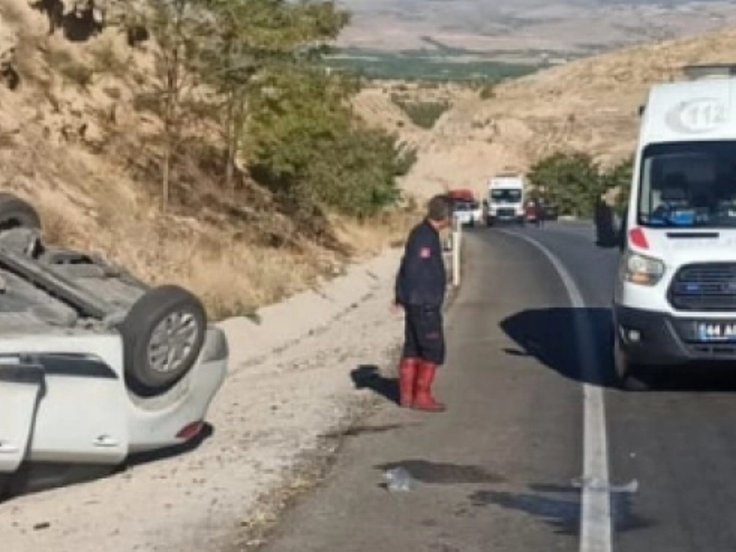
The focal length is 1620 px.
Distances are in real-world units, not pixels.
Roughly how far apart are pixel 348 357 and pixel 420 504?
7799 millimetres

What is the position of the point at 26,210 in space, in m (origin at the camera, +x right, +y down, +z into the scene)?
(-2.65, -0.51, 12.58)

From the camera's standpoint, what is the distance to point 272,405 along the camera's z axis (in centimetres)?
1367

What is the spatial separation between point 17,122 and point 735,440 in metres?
14.9

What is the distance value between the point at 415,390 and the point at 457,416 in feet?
1.91

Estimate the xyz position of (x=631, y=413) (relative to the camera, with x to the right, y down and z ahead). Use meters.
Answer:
(2.12, 1.10, 12.96)

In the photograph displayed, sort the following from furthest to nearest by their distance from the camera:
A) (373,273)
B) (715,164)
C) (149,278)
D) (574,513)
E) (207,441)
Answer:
(373,273) > (149,278) > (715,164) > (207,441) > (574,513)

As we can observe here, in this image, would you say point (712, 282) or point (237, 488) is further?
point (712, 282)

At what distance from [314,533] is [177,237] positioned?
49.4 feet

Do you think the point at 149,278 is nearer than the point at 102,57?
Yes

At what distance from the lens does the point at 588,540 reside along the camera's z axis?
8.52 meters

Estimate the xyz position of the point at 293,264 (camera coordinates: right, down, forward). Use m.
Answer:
(-1.23, -0.18, 26.50)

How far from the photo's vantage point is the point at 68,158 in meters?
24.4

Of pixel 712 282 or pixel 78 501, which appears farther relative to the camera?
pixel 712 282

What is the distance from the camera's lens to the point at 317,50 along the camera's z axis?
29.3m

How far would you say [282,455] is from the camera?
11.1 metres

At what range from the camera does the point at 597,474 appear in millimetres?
10398

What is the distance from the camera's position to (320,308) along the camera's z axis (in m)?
23.9

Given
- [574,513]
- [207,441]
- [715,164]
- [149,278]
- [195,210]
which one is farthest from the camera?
[195,210]

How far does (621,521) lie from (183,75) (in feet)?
69.2

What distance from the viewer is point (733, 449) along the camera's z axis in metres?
11.2

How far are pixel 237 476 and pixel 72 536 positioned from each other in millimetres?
1809

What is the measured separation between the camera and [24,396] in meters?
8.95
